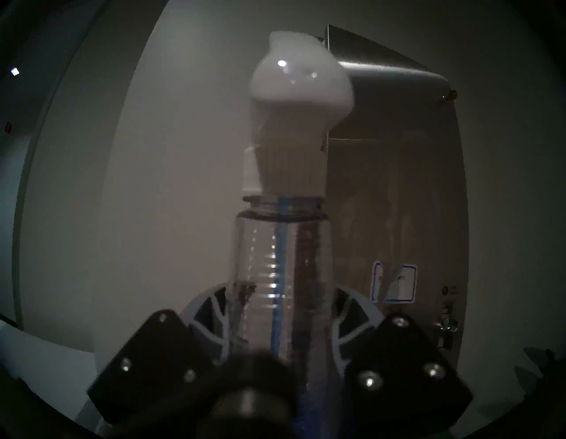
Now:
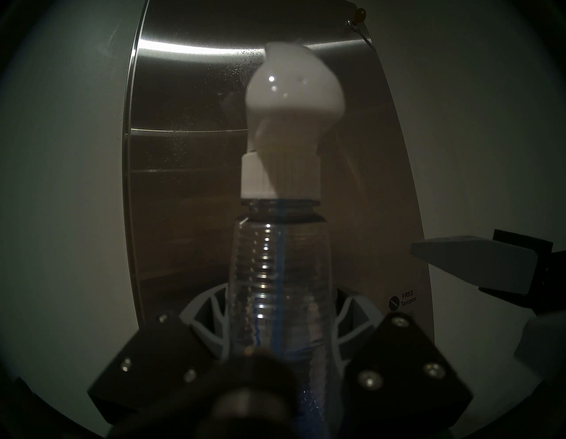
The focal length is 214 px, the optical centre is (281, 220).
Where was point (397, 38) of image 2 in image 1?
[469, 102]
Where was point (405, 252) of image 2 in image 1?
[456, 260]
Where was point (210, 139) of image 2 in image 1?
[366, 167]
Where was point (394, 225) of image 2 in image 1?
[453, 241]
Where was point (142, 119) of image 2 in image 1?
[334, 148]
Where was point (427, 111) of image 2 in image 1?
[483, 165]
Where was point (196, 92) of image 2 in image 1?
[361, 138]
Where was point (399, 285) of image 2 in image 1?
[450, 280]
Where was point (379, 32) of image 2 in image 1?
[457, 97]
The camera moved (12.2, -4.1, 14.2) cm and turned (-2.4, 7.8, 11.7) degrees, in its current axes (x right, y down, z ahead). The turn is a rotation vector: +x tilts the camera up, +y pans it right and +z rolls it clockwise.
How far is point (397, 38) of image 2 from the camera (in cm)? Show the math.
Match in image 1: (469, 102)
Lens distortion: too large to triangulate
Depth ~ 40.9 cm
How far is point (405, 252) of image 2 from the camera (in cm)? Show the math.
Match in image 1: (456, 260)
Lens distortion: too large to triangulate
Depth ~ 23.7 cm
